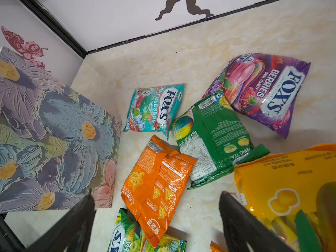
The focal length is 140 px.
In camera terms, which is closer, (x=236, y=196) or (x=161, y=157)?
(x=236, y=196)

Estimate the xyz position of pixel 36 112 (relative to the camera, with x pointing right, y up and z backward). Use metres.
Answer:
(-0.190, 0.019, -0.187)

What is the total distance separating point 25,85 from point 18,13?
597mm

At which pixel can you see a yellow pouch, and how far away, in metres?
[298, 179], 0.185 metres

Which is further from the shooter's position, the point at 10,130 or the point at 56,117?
the point at 56,117

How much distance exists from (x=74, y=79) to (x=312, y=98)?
0.796 metres

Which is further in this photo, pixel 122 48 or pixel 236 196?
pixel 122 48

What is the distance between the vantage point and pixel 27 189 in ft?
0.577

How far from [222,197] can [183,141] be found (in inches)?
7.70

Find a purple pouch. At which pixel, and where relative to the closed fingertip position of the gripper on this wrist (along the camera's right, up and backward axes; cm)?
[266,91], offset (17.9, 10.3, -16.4)

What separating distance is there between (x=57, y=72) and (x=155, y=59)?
1.688 ft

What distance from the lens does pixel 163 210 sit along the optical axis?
0.263 m

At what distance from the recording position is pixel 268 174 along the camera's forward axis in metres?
0.192

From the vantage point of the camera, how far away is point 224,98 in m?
0.286

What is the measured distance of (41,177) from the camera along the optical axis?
0.188 metres

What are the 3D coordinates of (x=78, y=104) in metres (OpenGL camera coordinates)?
(-0.182, 0.041, -0.270)

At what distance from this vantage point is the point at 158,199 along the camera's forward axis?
0.904ft

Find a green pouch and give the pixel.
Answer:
[211, 139]

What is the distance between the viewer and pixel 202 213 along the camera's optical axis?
259 mm

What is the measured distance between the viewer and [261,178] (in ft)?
0.630
